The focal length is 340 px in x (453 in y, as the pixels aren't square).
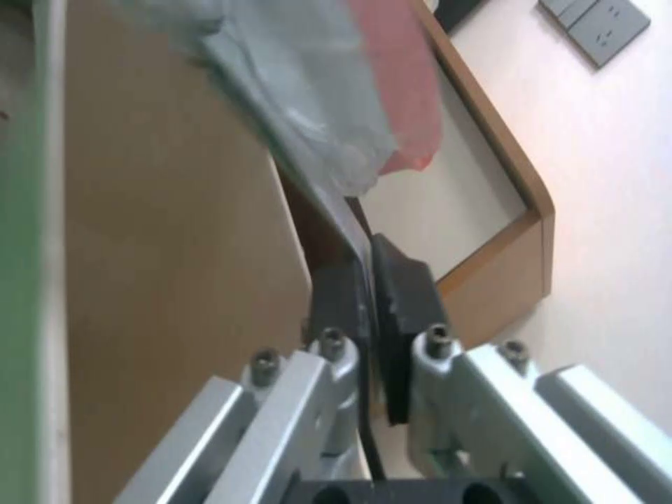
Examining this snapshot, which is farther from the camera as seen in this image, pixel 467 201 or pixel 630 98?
pixel 630 98

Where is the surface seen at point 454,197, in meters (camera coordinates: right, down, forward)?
(0.127, -0.043, 0.364)

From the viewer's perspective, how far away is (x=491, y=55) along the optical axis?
70.5 centimetres

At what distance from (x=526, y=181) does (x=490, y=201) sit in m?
0.037

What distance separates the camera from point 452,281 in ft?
1.144

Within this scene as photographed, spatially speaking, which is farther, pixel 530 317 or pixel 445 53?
pixel 530 317

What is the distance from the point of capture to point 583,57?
616 millimetres

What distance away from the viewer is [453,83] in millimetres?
386

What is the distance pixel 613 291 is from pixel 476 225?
359 millimetres

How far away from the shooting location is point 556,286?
577 mm

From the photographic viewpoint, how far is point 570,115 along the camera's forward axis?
609 mm

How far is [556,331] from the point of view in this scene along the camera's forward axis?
22.25 inches

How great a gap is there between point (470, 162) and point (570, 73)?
0.424m

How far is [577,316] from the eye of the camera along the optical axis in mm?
554

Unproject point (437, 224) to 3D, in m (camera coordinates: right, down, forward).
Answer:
(0.109, -0.022, 0.368)

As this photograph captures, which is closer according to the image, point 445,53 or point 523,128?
point 445,53

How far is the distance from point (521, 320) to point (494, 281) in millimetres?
261
